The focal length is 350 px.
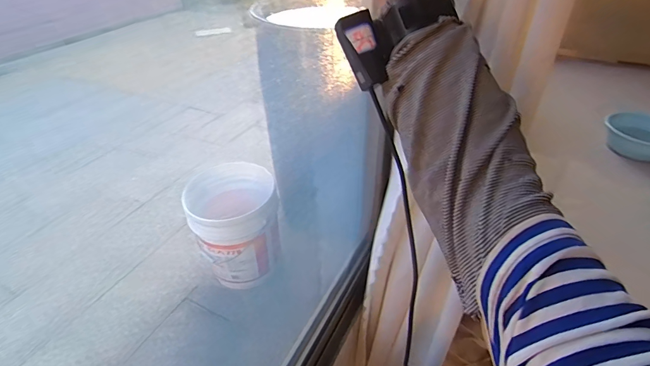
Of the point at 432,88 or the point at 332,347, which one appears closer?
the point at 432,88

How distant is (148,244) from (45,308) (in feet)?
1.36

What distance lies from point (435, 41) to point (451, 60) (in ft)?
0.07

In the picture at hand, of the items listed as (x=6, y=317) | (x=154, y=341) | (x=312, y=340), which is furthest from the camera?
(x=6, y=317)

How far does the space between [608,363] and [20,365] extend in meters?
1.67

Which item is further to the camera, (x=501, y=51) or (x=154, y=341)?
(x=154, y=341)

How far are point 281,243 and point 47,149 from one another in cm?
188.8

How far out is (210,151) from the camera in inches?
85.47

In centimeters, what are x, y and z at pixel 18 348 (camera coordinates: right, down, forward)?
(-107.8, 58.2, 127.5)

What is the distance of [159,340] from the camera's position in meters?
1.24

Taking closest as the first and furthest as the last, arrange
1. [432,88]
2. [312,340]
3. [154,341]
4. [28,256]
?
[432,88]
[312,340]
[154,341]
[28,256]

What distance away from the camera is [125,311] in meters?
1.37

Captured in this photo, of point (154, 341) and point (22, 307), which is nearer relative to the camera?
point (154, 341)

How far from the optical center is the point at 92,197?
193.8 centimetres

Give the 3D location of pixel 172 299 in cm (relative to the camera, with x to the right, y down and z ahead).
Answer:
(-59.7, 45.6, 140.3)

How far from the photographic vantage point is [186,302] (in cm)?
138.1

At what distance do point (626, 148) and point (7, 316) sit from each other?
2857 mm

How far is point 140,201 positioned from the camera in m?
1.86

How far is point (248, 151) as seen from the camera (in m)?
2.11

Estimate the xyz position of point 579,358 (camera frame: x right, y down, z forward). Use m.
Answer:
(0.138, 0.095, 0.190)

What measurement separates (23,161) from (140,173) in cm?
77.9

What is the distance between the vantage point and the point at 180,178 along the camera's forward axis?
1.98 metres

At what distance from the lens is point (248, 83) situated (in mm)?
2821
